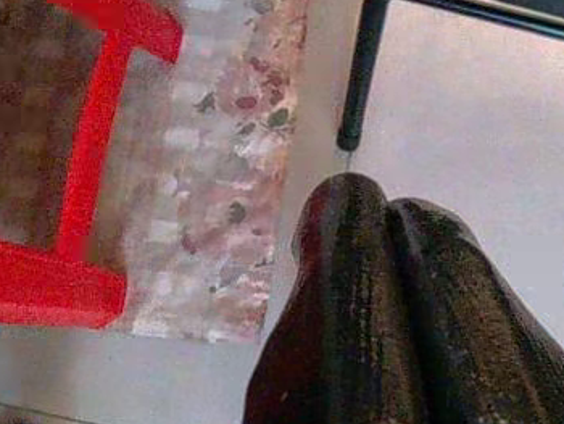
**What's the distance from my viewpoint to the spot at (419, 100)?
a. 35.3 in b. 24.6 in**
b. 24.6 in

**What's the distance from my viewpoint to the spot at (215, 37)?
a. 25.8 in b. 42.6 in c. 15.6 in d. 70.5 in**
a. 25.8 in

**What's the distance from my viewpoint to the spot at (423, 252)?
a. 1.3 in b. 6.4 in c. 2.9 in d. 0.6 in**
c. 2.9 in

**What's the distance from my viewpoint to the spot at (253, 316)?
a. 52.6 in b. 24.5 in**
b. 24.5 in

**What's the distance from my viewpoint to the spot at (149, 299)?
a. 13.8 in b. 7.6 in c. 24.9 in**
c. 24.9 in

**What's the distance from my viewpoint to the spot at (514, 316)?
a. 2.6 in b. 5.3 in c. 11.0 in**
a. 2.6 in

